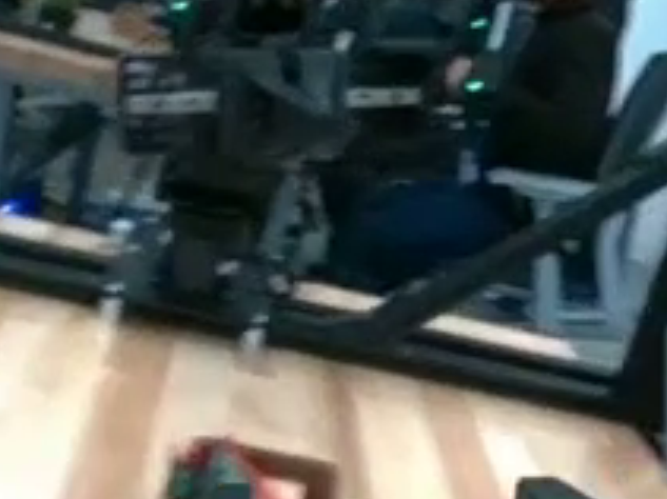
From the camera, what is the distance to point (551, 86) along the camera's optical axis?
8.327 feet

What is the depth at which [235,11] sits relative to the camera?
59.4 centimetres

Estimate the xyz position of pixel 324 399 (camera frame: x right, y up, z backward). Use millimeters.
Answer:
(-7, -105, -704)

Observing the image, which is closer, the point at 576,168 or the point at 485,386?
the point at 485,386

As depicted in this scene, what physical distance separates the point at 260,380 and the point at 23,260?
216mm

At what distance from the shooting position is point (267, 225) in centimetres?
77.3

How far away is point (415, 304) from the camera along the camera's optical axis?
2.585ft

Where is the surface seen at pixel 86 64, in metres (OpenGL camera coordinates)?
(-0.478, 0.353, -2.007)

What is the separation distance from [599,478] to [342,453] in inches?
7.55

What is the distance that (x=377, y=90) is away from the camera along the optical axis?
0.617 meters

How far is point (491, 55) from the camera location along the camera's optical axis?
2613 mm

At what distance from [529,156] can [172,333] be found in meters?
1.913

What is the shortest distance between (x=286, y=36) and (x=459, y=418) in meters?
0.302

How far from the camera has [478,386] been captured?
2.630 ft

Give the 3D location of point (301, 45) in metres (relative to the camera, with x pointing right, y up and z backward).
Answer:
(-0.019, 0.116, -0.604)

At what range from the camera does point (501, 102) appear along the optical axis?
8.410 ft

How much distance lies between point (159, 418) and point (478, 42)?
2160 mm

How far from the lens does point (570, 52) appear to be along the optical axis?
2547 mm

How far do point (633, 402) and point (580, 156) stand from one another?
1.784m
